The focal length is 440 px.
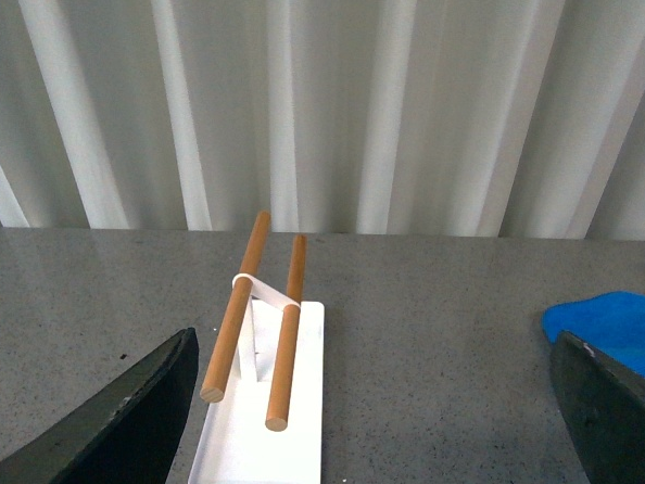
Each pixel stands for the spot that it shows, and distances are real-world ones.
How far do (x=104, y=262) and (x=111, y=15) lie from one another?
1.105 ft

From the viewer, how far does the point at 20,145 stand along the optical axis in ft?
2.213

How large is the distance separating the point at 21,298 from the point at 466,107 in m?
0.670

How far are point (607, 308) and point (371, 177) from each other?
36.8 centimetres

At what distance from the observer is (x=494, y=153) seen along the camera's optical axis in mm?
651

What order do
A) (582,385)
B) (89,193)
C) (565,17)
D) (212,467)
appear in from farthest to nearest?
1. (89,193)
2. (565,17)
3. (212,467)
4. (582,385)

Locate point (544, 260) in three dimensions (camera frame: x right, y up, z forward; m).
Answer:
(0.351, -0.030, 0.674)

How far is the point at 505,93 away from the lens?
0.604 meters

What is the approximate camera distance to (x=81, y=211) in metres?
0.756

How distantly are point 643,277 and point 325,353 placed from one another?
514 mm

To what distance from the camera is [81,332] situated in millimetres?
508

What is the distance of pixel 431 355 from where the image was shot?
19.20 inches

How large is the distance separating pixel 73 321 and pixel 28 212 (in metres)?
0.301

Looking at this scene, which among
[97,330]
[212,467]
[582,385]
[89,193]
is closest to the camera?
[582,385]

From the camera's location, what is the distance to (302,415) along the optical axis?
0.410m

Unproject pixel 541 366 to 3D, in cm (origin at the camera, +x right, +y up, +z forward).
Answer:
(24.7, -14.0, 47.8)

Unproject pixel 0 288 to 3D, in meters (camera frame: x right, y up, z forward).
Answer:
(-0.429, -0.062, 0.578)

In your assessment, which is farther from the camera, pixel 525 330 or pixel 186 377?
pixel 525 330

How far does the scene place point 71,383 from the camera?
0.440 meters

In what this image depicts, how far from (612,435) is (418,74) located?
0.584 m

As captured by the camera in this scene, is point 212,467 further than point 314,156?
No

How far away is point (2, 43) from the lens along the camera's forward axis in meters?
0.610

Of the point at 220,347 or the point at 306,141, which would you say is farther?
the point at 306,141
